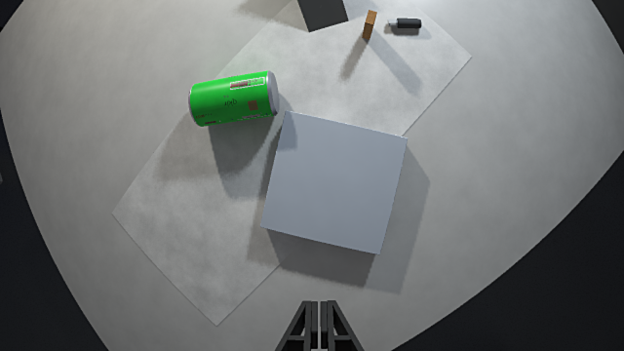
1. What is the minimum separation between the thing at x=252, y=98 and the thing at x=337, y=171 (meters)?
0.010
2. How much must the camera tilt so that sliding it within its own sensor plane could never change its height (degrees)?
4
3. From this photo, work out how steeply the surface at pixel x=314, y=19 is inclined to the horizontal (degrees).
30
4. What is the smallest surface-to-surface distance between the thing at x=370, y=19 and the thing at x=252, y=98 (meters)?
0.147
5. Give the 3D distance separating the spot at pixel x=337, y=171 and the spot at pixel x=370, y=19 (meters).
0.221
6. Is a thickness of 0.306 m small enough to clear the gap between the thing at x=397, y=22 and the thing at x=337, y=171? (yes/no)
no
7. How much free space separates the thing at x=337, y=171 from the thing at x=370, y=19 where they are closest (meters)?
0.143
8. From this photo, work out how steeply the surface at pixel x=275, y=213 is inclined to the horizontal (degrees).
0
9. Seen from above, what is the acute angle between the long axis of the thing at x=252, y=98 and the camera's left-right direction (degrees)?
6
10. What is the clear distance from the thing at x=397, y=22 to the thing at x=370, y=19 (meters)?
0.023
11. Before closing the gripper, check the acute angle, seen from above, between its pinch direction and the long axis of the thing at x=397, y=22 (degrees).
2
